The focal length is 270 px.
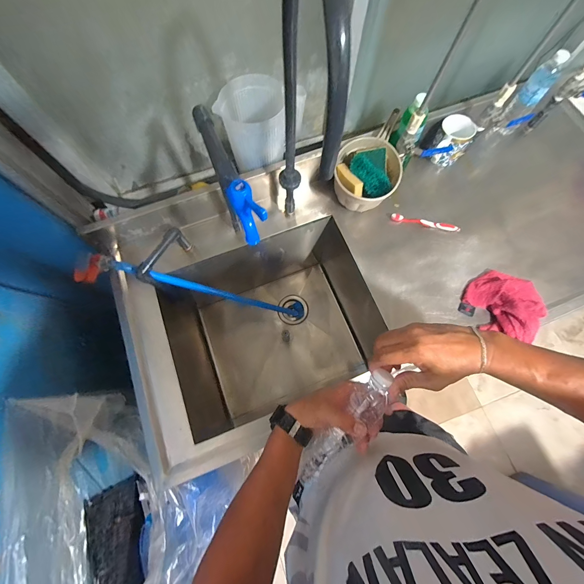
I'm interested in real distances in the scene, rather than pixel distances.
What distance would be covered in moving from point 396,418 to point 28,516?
0.691m

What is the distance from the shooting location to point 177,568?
607 millimetres

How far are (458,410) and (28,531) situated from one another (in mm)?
1609

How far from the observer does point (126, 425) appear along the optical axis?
649mm

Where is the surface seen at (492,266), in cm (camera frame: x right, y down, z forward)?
(55.1, -7.1, 74.9)

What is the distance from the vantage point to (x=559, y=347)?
1426 millimetres

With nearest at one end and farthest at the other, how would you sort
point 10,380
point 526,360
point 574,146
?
point 526,360, point 10,380, point 574,146

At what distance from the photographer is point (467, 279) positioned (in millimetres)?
720

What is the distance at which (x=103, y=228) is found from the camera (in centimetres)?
71.2

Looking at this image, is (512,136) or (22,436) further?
(512,136)

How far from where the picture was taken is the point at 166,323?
686 millimetres

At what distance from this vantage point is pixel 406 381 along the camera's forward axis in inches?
14.26

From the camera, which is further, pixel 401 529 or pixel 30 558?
pixel 30 558

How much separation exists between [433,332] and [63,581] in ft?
2.505

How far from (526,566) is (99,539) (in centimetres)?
78.5

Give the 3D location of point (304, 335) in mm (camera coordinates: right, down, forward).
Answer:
(45, 161, 1010)

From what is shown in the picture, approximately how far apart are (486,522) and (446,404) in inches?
51.99

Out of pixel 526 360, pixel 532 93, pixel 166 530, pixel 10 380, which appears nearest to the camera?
pixel 526 360

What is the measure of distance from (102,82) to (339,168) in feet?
1.744

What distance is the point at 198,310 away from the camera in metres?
1.009

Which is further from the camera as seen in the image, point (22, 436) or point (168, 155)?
point (168, 155)

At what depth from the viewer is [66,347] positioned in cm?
71.7

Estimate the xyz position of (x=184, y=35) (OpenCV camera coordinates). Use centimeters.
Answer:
(-19.7, -47.0, 50.0)
